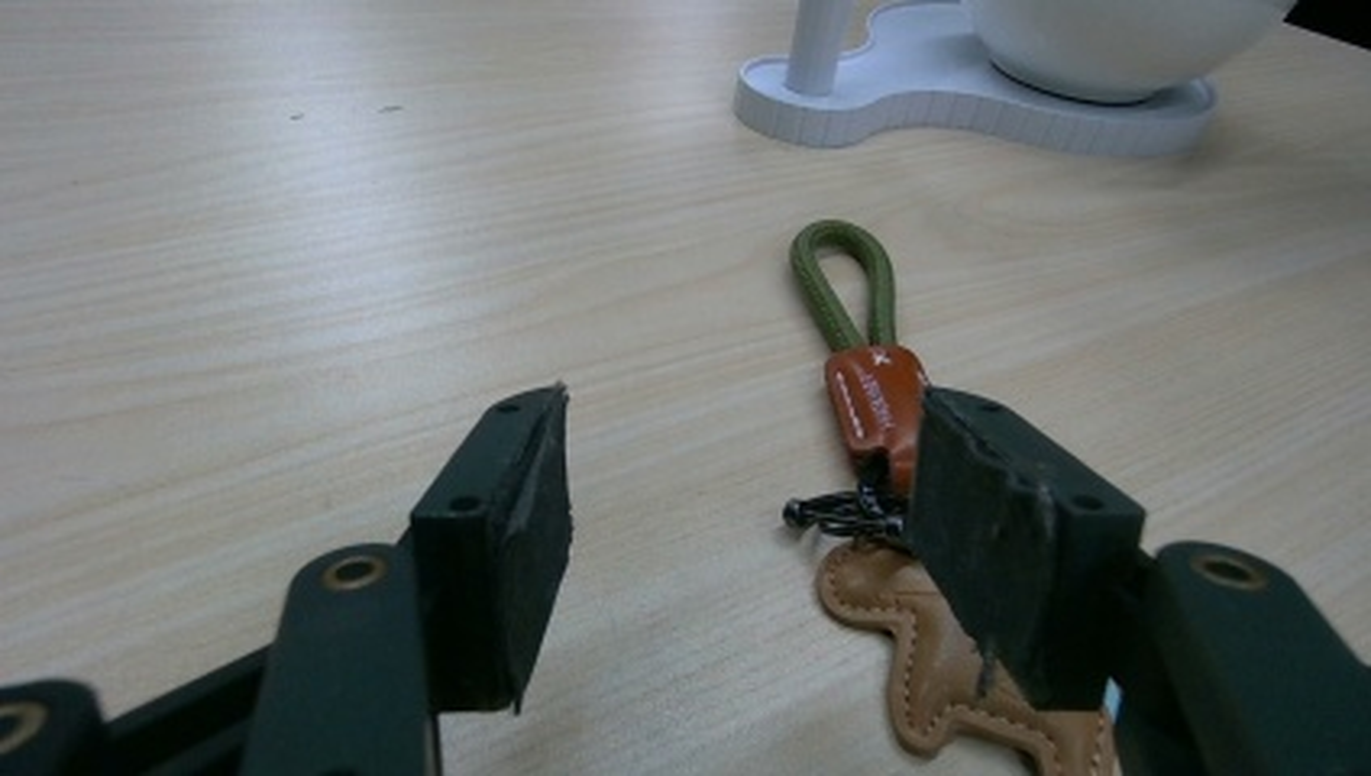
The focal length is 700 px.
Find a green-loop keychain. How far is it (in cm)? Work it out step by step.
Location: (874, 370)
Edges: (825, 371), (902, 347)
Size in pixels = sqrt((902 - 825)**2 + (371 - 347)**2) = 81 px
Real size ~ 2.0 cm
Distance from the camera = focal length * real size / size in pixels = 700 * 2.0 / 81 = 17.3 cm
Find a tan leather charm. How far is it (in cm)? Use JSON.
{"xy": [877, 590], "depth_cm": 13.2}
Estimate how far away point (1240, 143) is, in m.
0.33
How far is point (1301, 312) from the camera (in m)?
0.23
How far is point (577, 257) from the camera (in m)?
0.21
